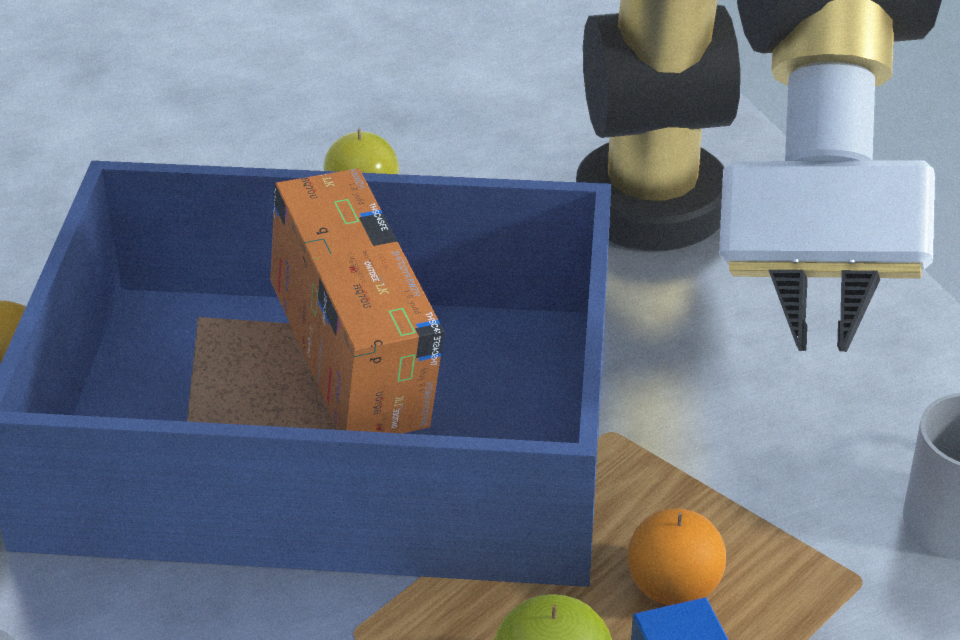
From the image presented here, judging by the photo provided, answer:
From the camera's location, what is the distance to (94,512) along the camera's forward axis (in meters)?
1.234

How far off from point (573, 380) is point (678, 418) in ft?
0.282

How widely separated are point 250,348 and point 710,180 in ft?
1.533

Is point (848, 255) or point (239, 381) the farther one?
point (239, 381)

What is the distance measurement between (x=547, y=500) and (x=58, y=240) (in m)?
0.419

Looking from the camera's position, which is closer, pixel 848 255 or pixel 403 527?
pixel 848 255

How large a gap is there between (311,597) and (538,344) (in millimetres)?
303

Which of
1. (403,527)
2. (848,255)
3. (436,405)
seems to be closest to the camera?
(848,255)

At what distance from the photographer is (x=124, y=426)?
1186 millimetres

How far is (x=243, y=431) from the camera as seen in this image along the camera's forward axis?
118.1 cm

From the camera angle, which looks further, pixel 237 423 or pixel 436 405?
pixel 436 405

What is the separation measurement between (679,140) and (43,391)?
0.543 metres

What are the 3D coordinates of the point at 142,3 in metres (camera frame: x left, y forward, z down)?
(0.339, 1.855, -0.318)

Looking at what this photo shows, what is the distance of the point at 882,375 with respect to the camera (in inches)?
55.29

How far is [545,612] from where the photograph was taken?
1.127m

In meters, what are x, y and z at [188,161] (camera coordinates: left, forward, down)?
(0.258, 1.635, -0.140)

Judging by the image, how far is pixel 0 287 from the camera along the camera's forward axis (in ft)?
4.907

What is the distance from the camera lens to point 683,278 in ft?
4.919

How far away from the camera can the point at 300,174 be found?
1406 mm

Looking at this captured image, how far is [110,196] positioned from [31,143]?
266mm

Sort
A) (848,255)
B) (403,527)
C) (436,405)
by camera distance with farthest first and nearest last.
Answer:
(436,405) > (403,527) > (848,255)

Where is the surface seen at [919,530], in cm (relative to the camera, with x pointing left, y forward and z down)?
(-30.1, 126.2, 14.4)

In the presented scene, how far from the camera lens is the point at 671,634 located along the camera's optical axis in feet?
3.739
